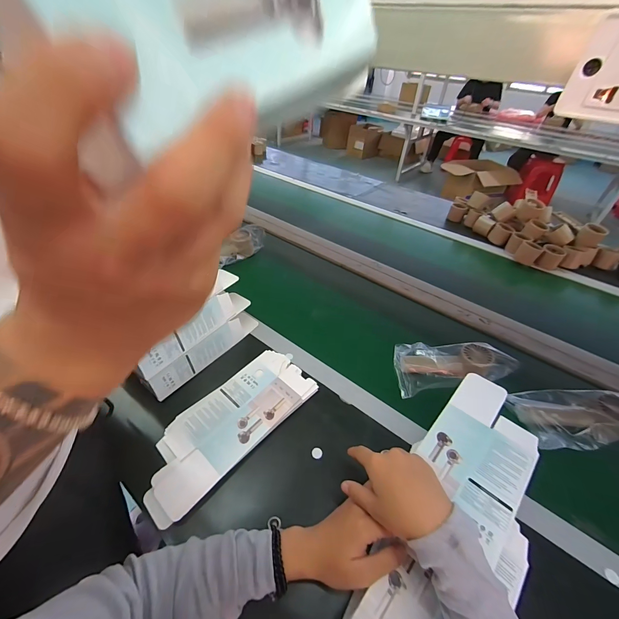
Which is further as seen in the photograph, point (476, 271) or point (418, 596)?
point (476, 271)

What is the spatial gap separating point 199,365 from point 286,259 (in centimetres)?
41.3

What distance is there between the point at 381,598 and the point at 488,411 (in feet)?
0.866

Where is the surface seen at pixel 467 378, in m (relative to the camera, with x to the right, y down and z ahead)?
(0.248, 0.108, 0.460)

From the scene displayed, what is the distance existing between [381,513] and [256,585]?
0.502 feet

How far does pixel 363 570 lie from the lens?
291mm

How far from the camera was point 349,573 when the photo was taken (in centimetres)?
29.3

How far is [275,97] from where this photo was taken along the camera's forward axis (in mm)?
121

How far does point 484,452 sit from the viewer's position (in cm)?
37.8

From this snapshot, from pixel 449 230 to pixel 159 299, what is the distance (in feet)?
4.037

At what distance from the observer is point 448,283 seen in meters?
1.208

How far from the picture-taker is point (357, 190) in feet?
4.443

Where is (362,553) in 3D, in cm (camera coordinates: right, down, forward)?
(5.4, 25.0, 30.1)

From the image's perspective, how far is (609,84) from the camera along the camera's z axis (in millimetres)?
177

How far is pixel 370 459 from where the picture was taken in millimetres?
319

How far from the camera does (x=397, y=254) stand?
140.9 centimetres

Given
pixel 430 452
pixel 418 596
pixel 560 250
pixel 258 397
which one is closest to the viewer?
pixel 418 596

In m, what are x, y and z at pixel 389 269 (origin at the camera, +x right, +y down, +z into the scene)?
(0.227, -0.114, 0.834)

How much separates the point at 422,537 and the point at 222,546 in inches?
8.49

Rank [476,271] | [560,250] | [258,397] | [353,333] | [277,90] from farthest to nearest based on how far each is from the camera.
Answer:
[476,271], [560,250], [353,333], [258,397], [277,90]

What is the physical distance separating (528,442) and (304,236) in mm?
736

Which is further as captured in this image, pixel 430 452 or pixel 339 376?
pixel 339 376

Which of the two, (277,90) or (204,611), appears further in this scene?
(204,611)
